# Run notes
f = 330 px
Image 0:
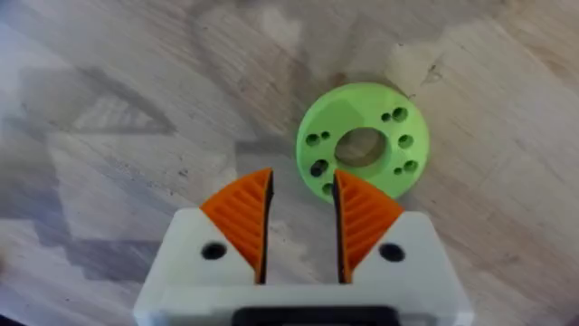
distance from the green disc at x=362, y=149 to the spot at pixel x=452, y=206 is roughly 8.8 cm
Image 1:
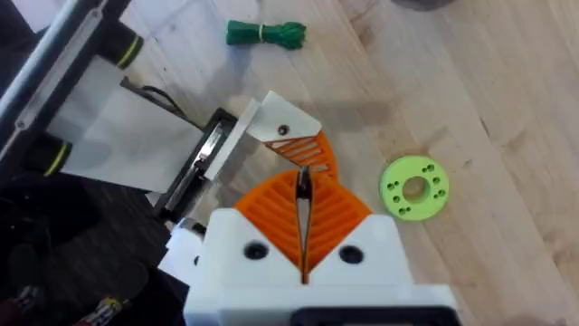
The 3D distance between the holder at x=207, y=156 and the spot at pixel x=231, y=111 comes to 20.3 cm.
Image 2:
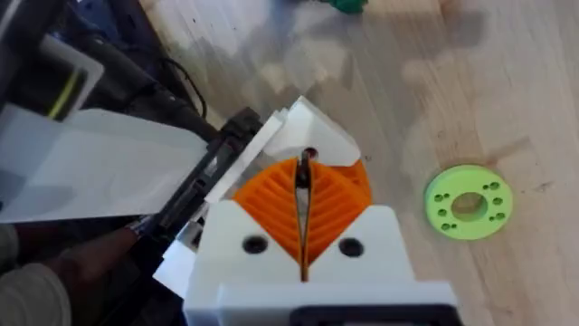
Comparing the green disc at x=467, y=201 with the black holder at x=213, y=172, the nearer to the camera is the black holder.
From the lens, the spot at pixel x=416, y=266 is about 42.2 cm away.
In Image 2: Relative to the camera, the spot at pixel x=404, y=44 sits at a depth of 34.1 cm.
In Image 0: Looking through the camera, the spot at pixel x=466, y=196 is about 25.2 cm away.
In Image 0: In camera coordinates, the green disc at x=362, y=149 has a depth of 23.7 cm.
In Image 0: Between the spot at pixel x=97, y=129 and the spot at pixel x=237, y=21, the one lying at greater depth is the spot at pixel x=97, y=129.
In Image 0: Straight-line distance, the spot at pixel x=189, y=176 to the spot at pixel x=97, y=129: 7.3 cm.
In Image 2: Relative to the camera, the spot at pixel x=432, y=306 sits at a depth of 9.0 cm.
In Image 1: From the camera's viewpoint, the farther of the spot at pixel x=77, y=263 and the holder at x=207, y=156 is the spot at pixel x=77, y=263.
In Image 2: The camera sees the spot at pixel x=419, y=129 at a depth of 36.6 cm.
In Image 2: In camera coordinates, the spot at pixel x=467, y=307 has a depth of 42.8 cm.
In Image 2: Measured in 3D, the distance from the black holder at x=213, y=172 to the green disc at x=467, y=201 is 31.0 cm.
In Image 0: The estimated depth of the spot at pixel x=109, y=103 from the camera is 23.0 cm.
